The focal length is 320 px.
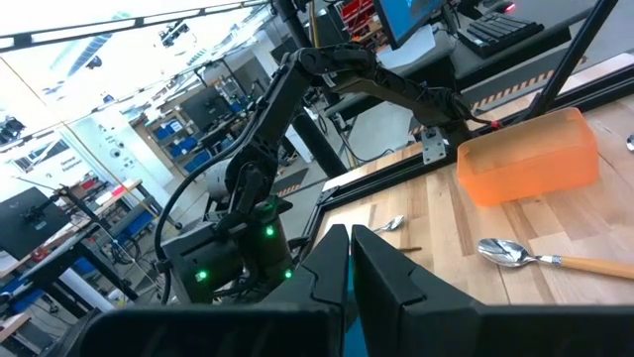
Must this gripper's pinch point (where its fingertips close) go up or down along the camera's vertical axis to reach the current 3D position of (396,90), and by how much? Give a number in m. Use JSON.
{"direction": "up", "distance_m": 0.171}

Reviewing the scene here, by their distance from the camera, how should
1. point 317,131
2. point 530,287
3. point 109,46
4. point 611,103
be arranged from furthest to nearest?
point 109,46 > point 317,131 > point 611,103 > point 530,287

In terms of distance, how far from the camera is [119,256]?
3.387 meters

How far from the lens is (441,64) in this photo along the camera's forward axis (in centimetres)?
97.5

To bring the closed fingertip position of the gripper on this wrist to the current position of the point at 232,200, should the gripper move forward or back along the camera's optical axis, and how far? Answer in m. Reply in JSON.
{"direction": "forward", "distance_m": 0.223}

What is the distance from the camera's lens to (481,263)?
442mm

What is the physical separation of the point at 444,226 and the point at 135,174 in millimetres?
5643

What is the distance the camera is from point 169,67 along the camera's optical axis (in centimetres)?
515.1

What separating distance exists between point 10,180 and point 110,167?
1.146 meters

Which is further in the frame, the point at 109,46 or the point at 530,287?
the point at 109,46

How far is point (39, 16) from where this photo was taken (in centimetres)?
265.2

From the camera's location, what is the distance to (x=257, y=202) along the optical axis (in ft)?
1.119

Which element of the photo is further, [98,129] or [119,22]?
[98,129]

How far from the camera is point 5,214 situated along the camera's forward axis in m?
2.386

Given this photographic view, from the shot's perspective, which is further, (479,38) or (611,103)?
(479,38)

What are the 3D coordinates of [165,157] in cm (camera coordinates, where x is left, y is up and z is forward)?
(267.6, 42.1, 555.9)

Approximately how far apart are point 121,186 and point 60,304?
5.531 feet

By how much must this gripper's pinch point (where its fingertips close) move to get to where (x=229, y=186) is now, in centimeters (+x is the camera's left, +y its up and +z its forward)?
(10.6, 1.3, 22.9)

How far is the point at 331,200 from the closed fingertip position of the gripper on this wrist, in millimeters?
725

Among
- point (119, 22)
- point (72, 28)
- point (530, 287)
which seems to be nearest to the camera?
point (530, 287)

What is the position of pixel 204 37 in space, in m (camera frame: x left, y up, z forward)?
(1.857, 2.321, 5.137)

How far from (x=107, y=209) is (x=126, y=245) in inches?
22.02

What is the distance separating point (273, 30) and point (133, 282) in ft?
14.027

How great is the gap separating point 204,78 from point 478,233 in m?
5.529

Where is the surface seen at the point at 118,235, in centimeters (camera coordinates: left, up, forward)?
(230.4, -61.8, 364.1)

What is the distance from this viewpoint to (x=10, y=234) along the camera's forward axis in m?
2.337

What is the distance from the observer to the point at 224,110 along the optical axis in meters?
4.488
